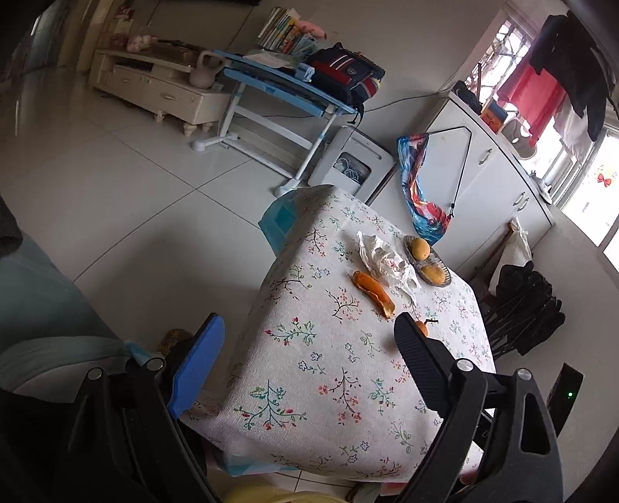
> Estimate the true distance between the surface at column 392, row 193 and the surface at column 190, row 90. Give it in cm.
134.2 cm
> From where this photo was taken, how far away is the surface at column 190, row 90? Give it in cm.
102.8 cm
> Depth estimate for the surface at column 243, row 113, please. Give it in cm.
124.6 cm
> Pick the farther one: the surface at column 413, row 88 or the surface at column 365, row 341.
the surface at column 413, row 88
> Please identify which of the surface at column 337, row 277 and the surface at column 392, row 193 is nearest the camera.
the surface at column 337, row 277
